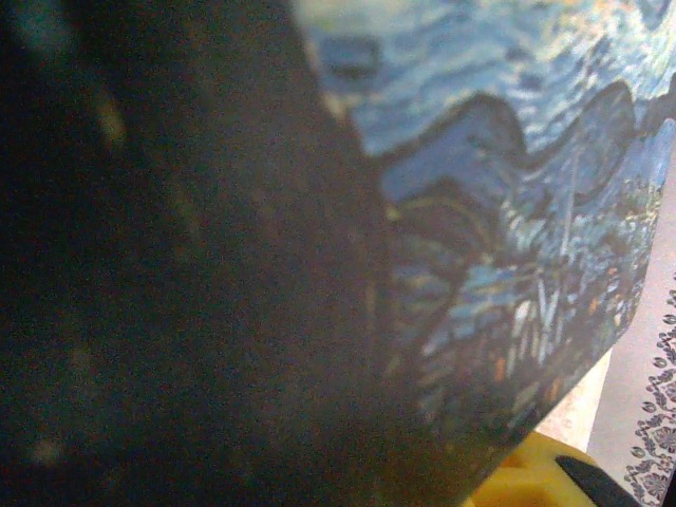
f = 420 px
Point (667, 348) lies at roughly 53.9 centimeters from the camera.
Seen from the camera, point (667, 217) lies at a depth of 57.6 centimeters.
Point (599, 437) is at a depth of 55.9 centimeters.
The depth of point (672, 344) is 53.7 centimeters.
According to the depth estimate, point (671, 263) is 56.0 centimeters from the camera.
